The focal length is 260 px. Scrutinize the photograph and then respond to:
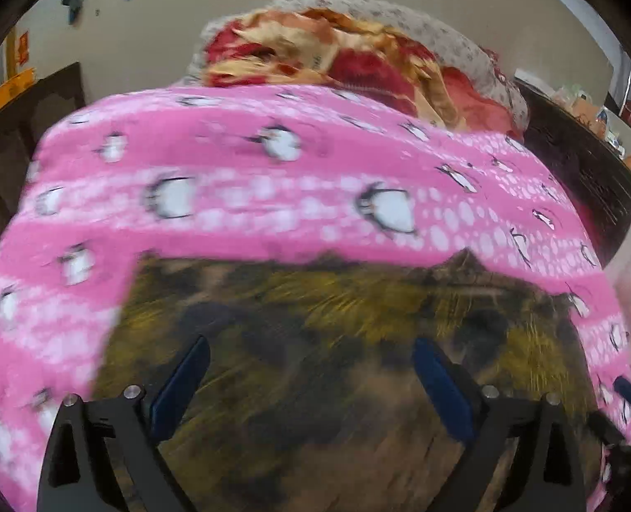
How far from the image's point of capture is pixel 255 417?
0.11 metres

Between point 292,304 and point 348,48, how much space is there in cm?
69.2

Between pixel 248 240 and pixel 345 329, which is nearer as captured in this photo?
pixel 345 329

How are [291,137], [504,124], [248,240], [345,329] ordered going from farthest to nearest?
[504,124] > [291,137] > [248,240] > [345,329]

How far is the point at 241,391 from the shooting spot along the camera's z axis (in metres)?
0.12

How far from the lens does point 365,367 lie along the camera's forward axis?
0.14m

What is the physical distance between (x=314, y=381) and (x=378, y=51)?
2.584 ft

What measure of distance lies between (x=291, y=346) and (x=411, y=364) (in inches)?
3.01

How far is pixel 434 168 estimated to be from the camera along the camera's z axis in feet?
0.74

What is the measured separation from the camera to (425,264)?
0.18 m

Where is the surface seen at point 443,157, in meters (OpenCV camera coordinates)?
(0.153, -0.118, 0.259)

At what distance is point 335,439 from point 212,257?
0.15 metres

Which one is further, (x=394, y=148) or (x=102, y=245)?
(x=394, y=148)

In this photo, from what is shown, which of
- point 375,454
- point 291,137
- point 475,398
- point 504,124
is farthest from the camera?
point 504,124

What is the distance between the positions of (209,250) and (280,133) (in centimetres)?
12.5

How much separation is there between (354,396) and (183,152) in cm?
23.9

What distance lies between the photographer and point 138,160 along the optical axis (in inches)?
7.56

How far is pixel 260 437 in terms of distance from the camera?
0.10 meters

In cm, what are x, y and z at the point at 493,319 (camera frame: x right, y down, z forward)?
(14.5, 5.0, 16.5)

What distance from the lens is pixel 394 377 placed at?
13.6 cm

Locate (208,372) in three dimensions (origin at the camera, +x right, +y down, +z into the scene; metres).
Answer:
(-0.059, 0.064, 0.121)

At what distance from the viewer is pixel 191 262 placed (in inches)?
6.60
